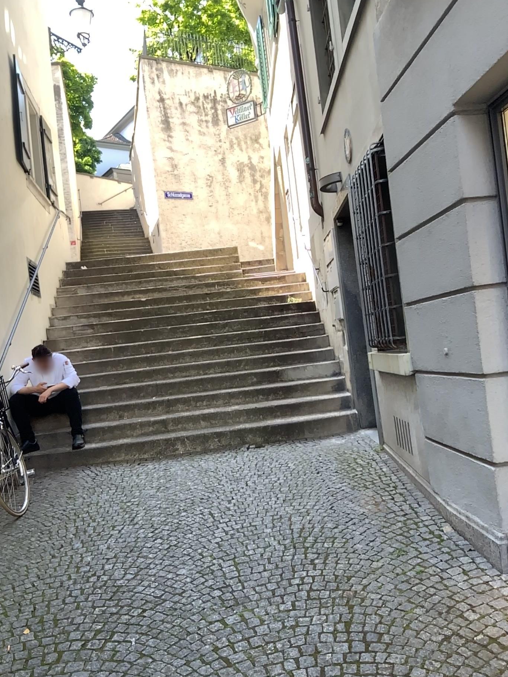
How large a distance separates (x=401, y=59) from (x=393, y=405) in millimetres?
2273

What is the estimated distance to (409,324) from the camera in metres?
3.52

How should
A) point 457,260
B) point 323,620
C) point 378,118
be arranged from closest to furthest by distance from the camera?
1. point 323,620
2. point 457,260
3. point 378,118

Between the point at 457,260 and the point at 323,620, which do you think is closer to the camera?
the point at 323,620

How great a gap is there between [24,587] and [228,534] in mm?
1131

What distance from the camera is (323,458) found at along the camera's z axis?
4.93 m

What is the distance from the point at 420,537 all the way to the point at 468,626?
0.86 meters

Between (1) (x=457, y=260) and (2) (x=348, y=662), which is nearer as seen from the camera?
(2) (x=348, y=662)

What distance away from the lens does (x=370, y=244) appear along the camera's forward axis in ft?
13.7

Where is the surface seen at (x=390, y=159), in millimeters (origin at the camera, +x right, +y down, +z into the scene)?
(807, -1057, 3535)

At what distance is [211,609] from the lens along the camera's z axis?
105 inches

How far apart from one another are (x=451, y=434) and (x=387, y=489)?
0.98 m

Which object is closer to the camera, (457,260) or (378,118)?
(457,260)

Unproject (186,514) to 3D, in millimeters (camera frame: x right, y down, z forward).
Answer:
(-447, 1163, 3938)

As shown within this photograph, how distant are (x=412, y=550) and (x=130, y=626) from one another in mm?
1394

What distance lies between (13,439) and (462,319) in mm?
3439

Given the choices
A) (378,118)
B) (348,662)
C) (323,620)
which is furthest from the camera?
(378,118)

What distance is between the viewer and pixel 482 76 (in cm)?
242

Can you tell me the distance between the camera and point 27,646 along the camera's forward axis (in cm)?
253

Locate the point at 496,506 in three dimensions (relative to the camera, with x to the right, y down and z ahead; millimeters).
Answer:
(1088, 754, 2675)

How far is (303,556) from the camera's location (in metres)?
3.09

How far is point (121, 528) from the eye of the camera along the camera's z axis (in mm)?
3807

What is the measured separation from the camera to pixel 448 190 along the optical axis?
9.35 feet
